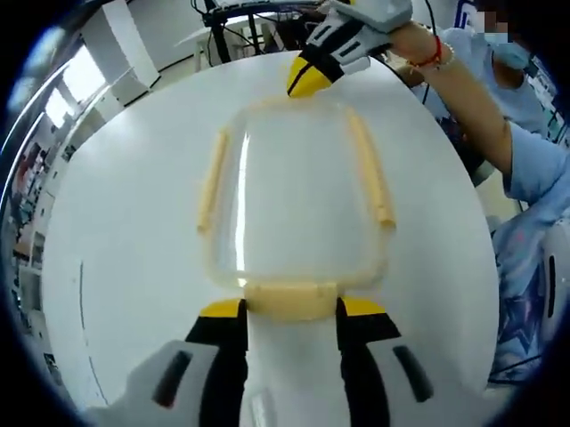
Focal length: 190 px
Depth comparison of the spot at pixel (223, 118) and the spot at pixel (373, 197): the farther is the spot at pixel (223, 118).
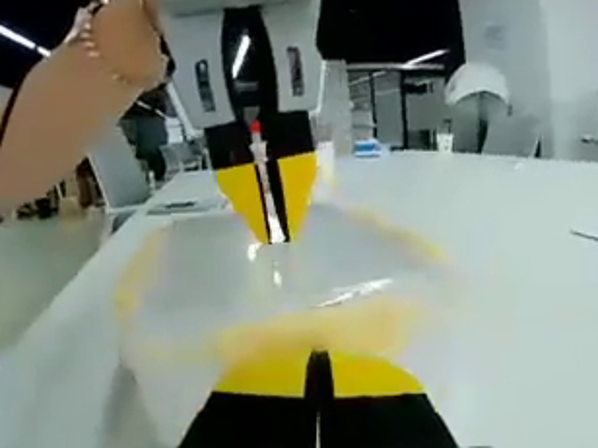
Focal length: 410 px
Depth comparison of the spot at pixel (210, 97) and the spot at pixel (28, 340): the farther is the spot at pixel (28, 340).
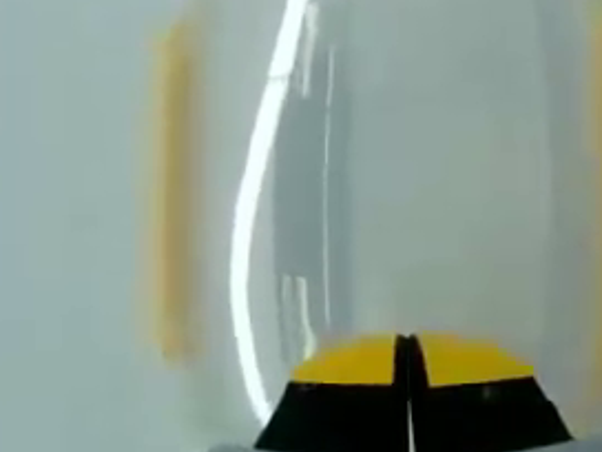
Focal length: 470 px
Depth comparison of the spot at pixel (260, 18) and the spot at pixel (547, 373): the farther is the spot at pixel (260, 18).
